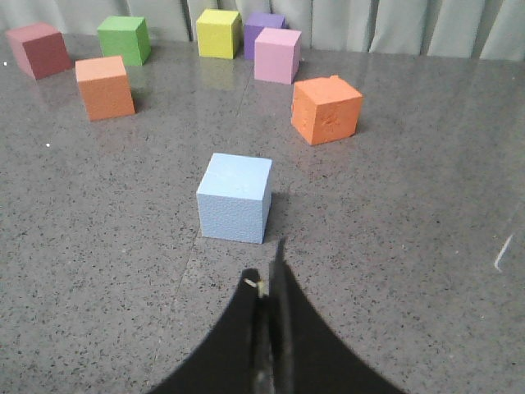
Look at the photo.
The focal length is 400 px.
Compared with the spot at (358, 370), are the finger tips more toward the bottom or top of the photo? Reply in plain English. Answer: The finger tips are nearer the top of the photo than the spot at (358, 370).
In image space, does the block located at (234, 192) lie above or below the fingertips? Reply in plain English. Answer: In the image, the block located at (234, 192) is above the fingertips.
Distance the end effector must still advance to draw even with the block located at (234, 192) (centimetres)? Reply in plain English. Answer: Counting only the direction the gripper points, the block located at (234, 192) is ahead of the jaw tips by 23.3 cm.
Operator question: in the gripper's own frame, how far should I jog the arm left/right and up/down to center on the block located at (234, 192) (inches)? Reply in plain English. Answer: To center the block located at (234, 192) on the tool axis, the gripper moves 1.1 in left and 2.3 in down.
